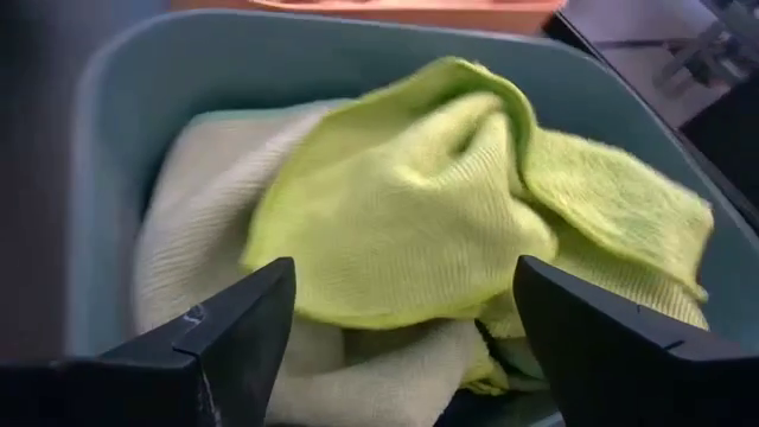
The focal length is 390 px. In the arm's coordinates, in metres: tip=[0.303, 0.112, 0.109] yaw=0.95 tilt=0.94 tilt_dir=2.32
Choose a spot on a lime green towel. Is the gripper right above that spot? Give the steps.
Lime green towel: at (403, 190)
Where the gripper would land: (396, 300)
Error right in the picture ≈ -0.003 m
Error up in the picture ≈ 0.028 m
Picture right, in the arm's axes = (cos(yaw), sin(yaw)) = (cos(0.95), sin(0.95)) = (0.582, 0.813)
Picture up, in the arm's axes = (-sin(yaw), cos(yaw)) = (-0.813, 0.582)
Move = error right × picture right + error up × picture up = -0.003 × (0.582, 0.813) + 0.028 × (-0.813, 0.582) = (-0.025, 0.014) m
Target = tip + move = (0.303, 0.112) + (-0.025, 0.014) = (0.278, 0.126) m
Distance to move = √((-0.025)² + 0.014²) = 0.029 m
Lined up (within 0.02 m)? 0.029 ≥ 0.02, so no
